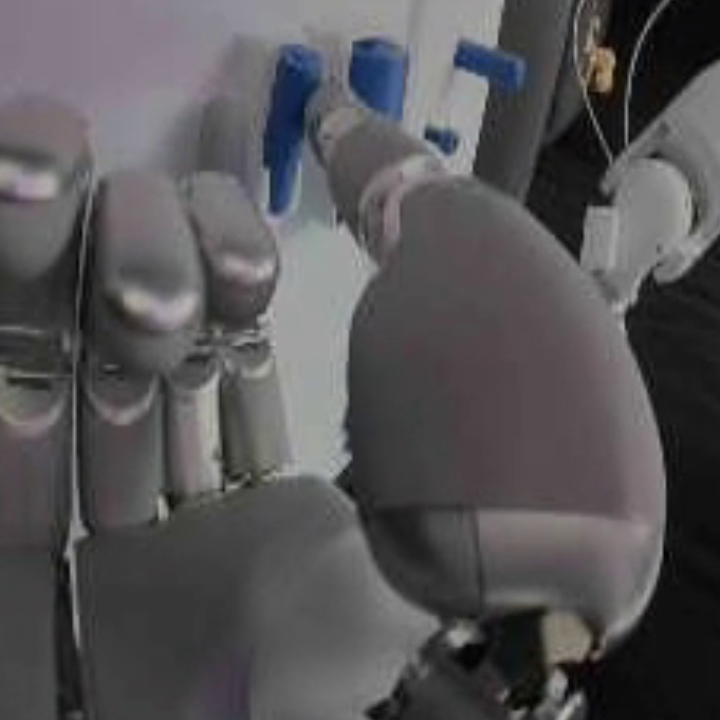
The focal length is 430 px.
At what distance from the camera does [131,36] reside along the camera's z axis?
0.088m

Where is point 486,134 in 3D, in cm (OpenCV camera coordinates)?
(12.7, -16.7, 38.0)

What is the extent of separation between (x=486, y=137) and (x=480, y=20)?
0.132 m

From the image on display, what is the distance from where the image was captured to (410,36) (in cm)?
19.3

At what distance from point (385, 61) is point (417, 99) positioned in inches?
3.62

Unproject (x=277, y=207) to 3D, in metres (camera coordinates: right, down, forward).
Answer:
(-0.031, -0.046, 0.155)

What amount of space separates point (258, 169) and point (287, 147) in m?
0.015

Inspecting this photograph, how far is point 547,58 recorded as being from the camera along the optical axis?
1.620ft

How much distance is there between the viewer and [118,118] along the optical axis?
96 millimetres

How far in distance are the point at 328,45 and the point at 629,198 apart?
33.7cm

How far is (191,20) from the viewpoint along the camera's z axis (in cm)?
10.0

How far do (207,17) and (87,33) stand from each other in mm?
39

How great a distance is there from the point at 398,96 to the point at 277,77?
48mm

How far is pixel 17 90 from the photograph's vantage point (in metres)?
0.070

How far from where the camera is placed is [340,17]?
148 millimetres

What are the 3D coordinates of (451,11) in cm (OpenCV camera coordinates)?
(6.2, -16.3, 21.8)

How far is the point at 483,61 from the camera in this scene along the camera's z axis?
22.7cm

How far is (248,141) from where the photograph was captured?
139 mm
